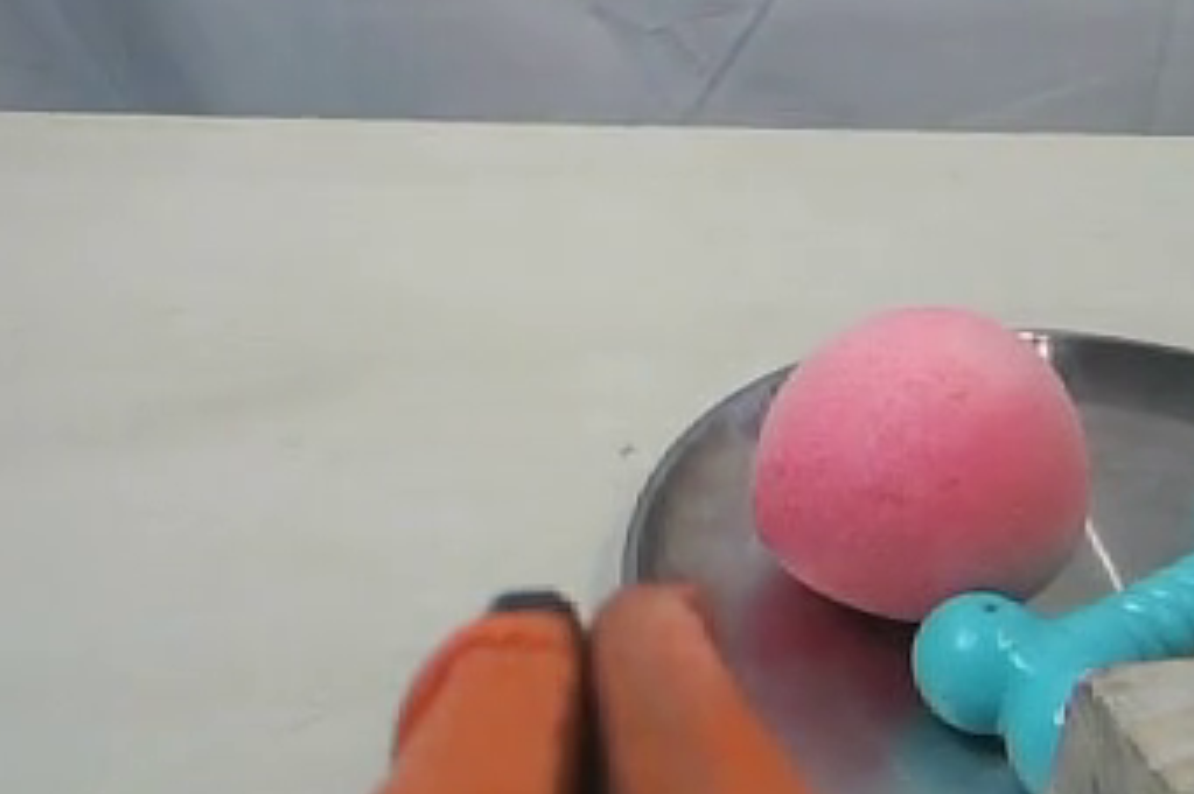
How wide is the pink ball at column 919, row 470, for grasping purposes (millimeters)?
about 80 mm
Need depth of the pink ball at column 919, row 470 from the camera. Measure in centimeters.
about 40 cm
